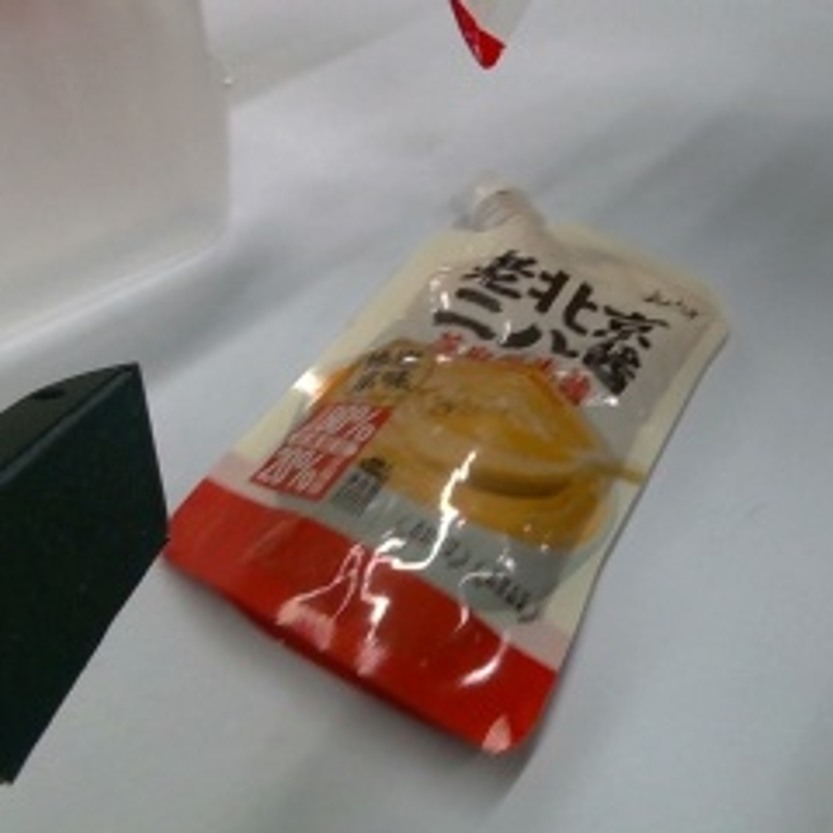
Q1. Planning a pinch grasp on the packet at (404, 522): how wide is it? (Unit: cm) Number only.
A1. 9.0

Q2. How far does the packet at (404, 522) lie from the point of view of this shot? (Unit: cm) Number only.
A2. 15.7

